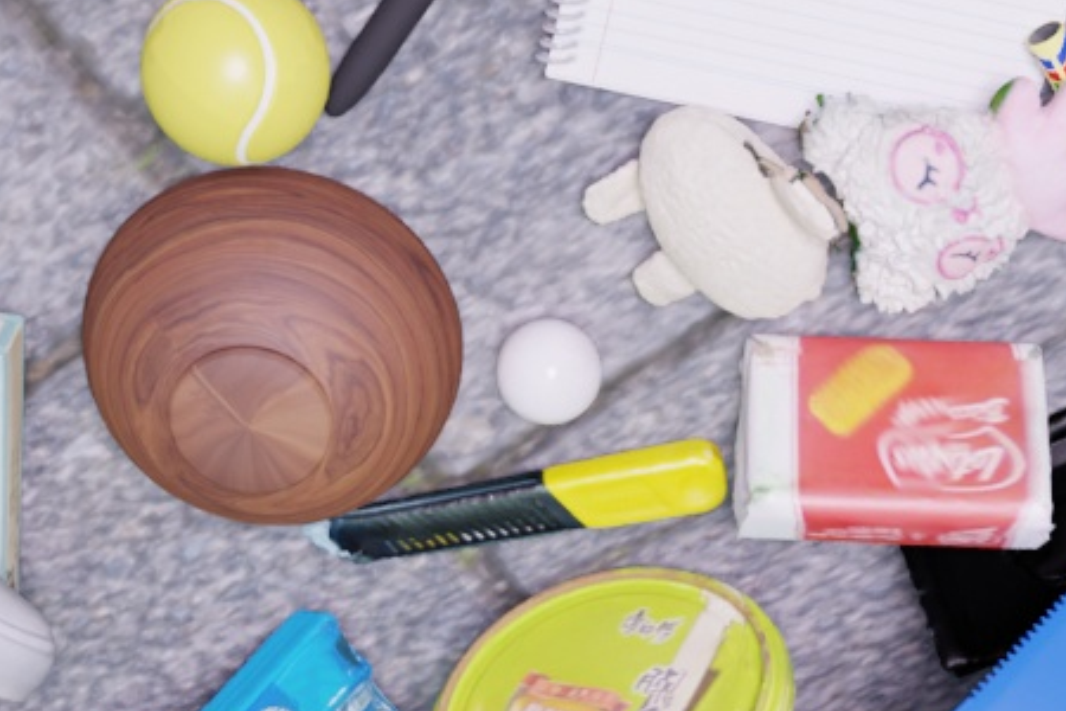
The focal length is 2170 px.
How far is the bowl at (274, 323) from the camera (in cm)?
81.4
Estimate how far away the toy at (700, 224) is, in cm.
77.7
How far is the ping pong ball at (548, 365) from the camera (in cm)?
82.2
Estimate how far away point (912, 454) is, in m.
0.793
